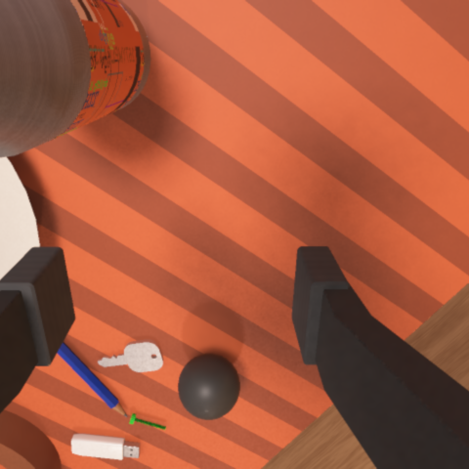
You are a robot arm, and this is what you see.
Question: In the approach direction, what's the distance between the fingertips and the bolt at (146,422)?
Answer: 12.5 cm

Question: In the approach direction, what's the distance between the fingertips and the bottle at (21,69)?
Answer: 1.5 cm

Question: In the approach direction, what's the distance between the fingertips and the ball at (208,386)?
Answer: 9.3 cm

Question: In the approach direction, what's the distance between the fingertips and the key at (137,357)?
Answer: 12.6 cm

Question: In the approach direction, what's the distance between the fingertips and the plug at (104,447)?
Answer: 12.3 cm

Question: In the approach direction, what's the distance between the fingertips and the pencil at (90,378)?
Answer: 12.4 cm

